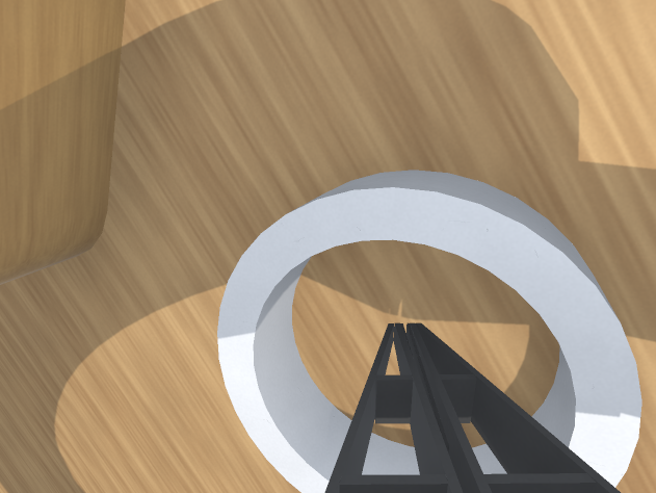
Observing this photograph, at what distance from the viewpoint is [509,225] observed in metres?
0.079

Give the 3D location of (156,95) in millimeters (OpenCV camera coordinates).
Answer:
(-51, -45, 126)

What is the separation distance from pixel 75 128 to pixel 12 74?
0.023 metres

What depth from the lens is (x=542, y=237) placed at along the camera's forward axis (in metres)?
0.077

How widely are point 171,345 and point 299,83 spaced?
0.349 feet

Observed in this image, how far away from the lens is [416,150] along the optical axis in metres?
0.104

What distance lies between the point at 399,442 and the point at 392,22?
0.120 m

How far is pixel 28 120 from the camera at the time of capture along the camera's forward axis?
0.109 metres

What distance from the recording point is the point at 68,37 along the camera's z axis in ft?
0.358

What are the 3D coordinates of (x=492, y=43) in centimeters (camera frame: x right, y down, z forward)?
(3.6, -4.4, 9.1)

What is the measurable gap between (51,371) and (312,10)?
189mm

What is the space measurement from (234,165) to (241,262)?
3.5 cm

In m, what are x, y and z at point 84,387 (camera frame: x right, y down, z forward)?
(-0.107, 0.062, 0.186)

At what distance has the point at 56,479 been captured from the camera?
0.724ft

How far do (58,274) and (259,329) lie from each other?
0.106 metres

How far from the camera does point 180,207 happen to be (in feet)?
0.445

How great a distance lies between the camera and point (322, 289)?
12.6cm

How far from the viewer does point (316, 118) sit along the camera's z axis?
110 mm
